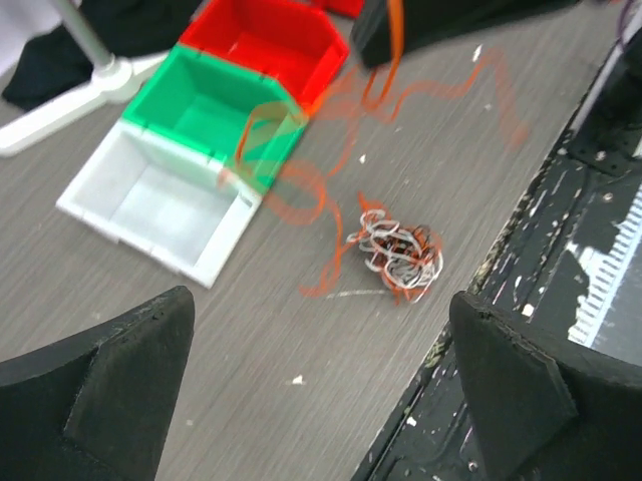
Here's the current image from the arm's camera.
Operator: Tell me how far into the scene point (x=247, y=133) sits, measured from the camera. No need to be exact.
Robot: 57cm.
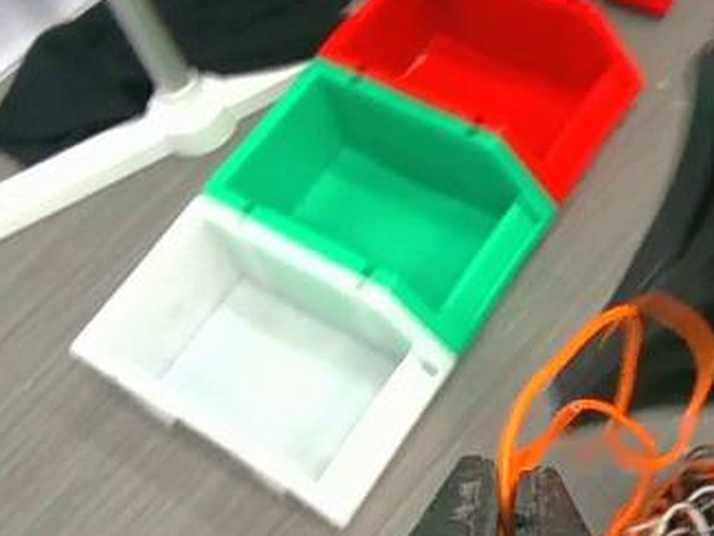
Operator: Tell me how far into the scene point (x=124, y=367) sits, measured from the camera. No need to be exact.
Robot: 56cm.
